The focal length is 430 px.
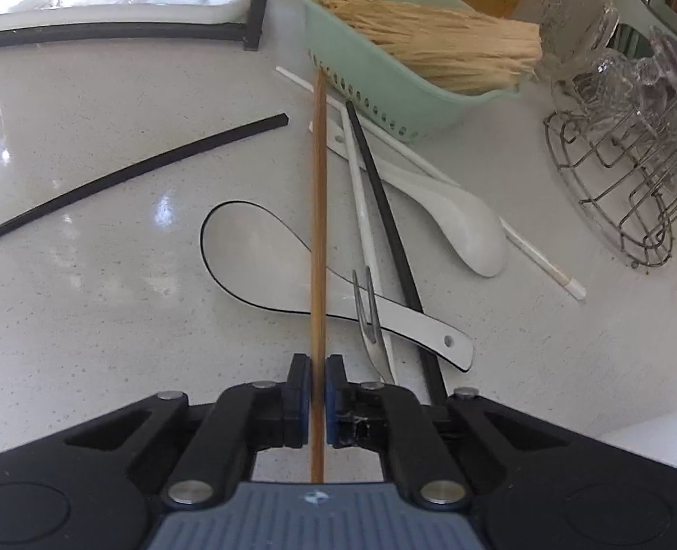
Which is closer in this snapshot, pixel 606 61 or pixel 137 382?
pixel 137 382

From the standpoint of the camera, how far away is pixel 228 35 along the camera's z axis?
0.255 meters

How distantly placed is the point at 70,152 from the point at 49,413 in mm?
138

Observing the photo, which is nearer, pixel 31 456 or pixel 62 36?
pixel 31 456

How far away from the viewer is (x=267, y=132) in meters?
0.234

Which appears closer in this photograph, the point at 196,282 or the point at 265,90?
the point at 196,282

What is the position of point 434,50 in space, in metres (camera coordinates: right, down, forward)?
(0.056, -0.128, 0.219)

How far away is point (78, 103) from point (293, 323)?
0.185 m

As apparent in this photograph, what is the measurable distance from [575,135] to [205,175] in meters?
0.322

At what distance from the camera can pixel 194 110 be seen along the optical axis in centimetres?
22.7

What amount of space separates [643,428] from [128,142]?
1.185ft

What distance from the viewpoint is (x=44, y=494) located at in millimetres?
50

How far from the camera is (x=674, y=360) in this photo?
0.845ft

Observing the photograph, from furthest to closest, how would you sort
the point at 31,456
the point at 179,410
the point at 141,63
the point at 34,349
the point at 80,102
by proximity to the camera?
the point at 141,63 → the point at 80,102 → the point at 34,349 → the point at 179,410 → the point at 31,456

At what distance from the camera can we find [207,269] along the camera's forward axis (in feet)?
0.589

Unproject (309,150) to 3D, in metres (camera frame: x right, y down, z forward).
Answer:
(-0.016, -0.070, 0.236)

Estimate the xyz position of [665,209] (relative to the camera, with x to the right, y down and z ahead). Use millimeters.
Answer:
(331, -63, 337)

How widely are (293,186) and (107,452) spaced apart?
17.7cm

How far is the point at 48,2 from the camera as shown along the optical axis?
22.2 cm

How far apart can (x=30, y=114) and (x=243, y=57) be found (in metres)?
0.146

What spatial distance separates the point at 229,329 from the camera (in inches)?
7.05

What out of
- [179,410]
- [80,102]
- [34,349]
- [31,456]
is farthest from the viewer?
[80,102]

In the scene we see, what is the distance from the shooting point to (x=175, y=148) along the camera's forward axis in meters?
0.212
